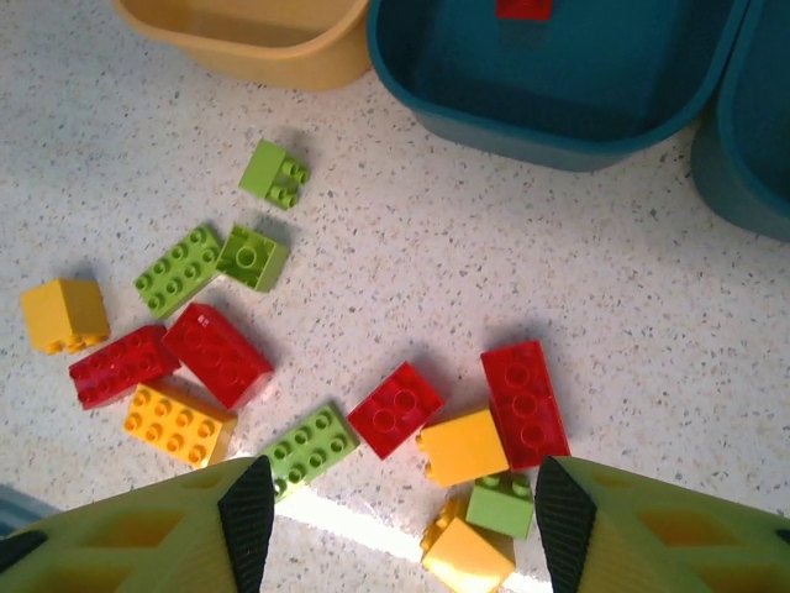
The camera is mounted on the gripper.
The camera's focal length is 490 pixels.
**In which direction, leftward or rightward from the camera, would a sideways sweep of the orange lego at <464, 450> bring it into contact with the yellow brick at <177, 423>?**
leftward

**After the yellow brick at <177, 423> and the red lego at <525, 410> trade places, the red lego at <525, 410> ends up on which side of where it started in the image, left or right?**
left

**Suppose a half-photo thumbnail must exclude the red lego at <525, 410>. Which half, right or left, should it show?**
left

